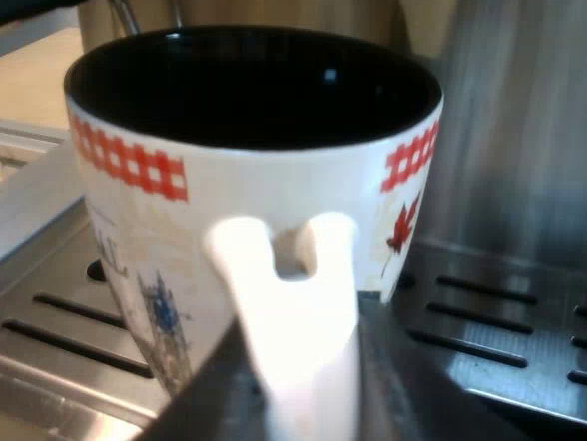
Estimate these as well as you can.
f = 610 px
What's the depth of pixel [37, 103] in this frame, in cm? 56.4
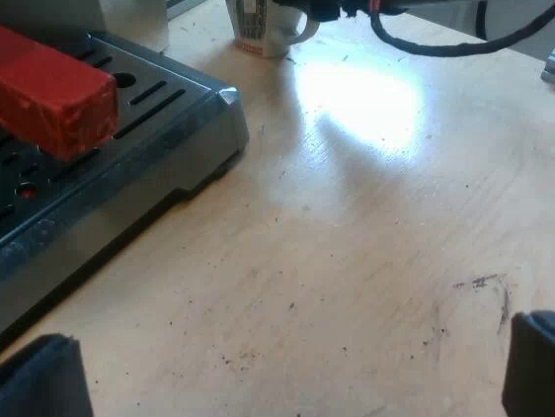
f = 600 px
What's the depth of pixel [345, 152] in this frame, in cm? 45.2
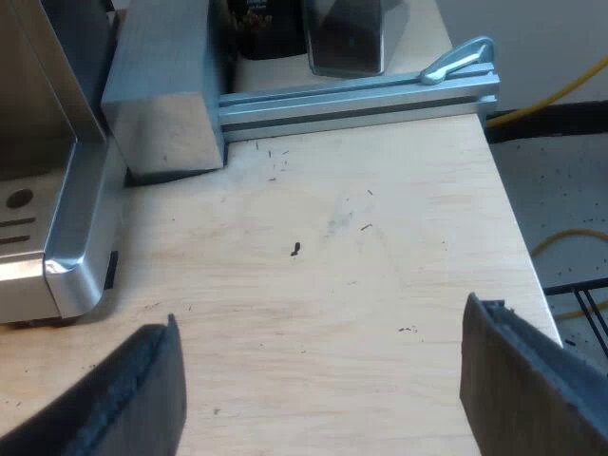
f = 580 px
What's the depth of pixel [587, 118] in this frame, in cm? 157.2
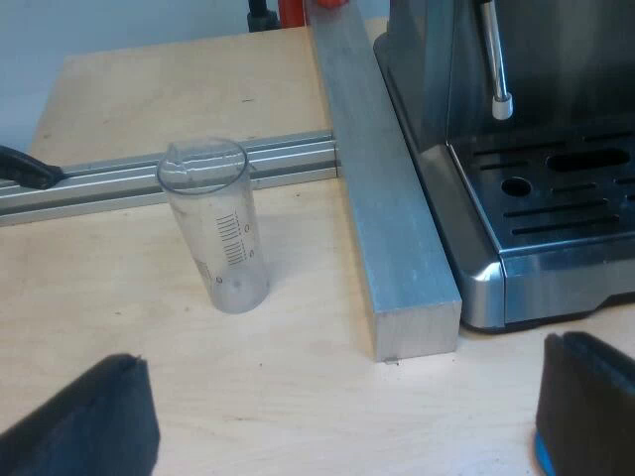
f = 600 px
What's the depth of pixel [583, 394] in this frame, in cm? 10.0
